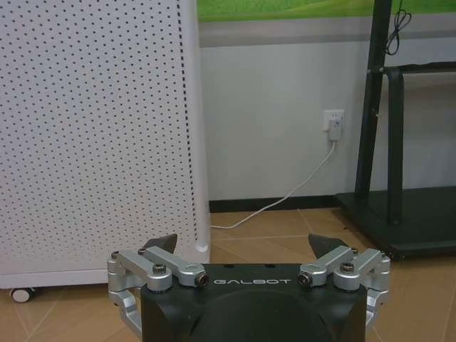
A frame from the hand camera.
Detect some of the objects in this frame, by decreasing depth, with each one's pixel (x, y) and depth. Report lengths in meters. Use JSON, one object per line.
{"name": "white wall socket", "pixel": [335, 114], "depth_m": 1.141}
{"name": "white plug adapter", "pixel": [335, 127], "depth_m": 1.131}
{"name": "black cable", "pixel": [402, 18], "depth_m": 0.963}
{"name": "black metal stand", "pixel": [403, 224], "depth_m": 0.925}
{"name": "white perforated metal panel", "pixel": [102, 146], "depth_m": 0.636}

